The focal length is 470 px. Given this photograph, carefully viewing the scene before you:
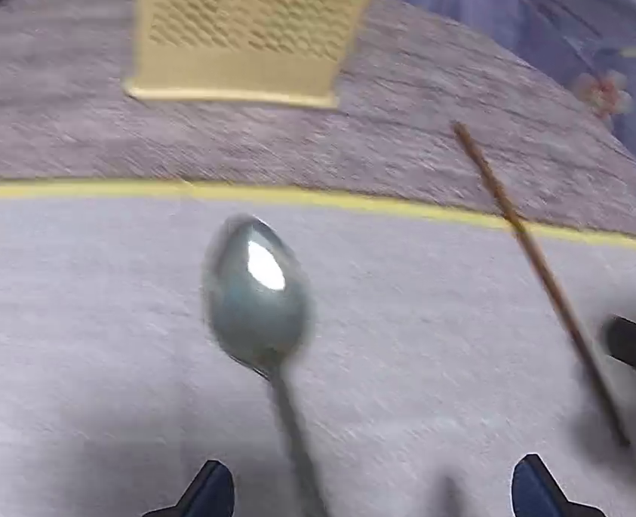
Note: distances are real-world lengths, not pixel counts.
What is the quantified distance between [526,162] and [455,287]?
0.173 metres

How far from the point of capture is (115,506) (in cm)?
10.4

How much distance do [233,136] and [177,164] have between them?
39mm

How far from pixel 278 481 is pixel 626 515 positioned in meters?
0.138

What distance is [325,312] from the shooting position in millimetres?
169

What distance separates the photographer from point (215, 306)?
0.503 feet

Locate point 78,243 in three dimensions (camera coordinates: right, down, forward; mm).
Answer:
(-94, -9, 165)

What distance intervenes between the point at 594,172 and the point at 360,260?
27.4cm

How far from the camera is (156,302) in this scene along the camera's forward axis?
155mm

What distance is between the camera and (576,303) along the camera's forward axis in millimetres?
213

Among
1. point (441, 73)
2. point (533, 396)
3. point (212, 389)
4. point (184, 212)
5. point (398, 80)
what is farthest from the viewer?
point (441, 73)

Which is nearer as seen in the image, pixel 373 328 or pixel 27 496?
pixel 27 496

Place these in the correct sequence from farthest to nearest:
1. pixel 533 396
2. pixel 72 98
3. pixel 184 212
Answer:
pixel 72 98 → pixel 184 212 → pixel 533 396

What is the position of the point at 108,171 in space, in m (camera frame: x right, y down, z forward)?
(-0.097, -0.043, 0.198)

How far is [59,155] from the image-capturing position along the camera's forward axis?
200 mm

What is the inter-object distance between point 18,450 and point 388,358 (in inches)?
5.06

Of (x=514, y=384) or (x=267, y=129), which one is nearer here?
(x=514, y=384)

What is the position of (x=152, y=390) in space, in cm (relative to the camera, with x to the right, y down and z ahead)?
(-5.2, 3.8, 13.2)

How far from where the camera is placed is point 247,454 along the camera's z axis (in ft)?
0.409

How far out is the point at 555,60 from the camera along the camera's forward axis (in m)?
0.853

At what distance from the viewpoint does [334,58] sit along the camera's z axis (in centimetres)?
26.6

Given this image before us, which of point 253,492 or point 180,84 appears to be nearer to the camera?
point 253,492

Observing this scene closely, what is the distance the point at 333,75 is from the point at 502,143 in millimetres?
140
